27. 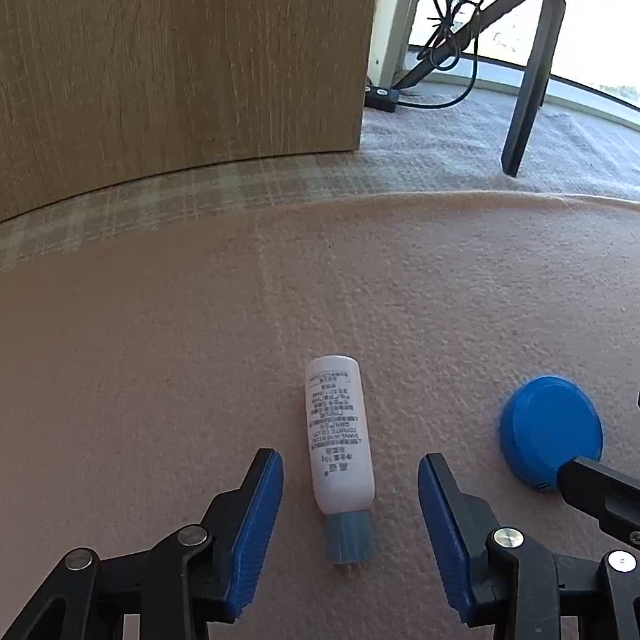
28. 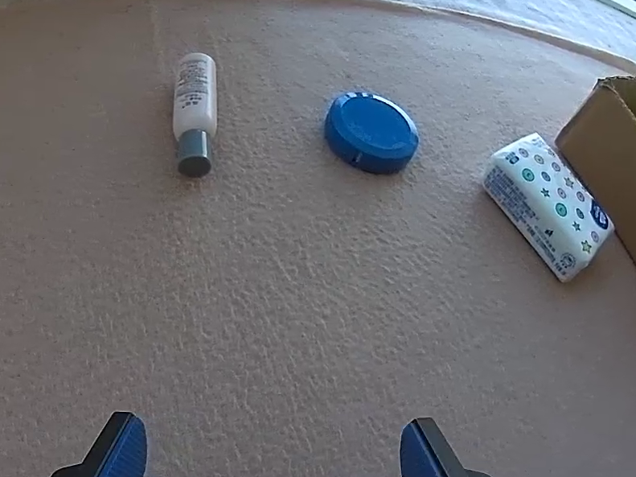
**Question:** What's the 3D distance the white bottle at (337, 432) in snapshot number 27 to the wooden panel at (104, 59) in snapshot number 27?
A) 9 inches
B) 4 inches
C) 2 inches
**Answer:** A

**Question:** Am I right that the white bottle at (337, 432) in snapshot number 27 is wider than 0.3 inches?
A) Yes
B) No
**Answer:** A

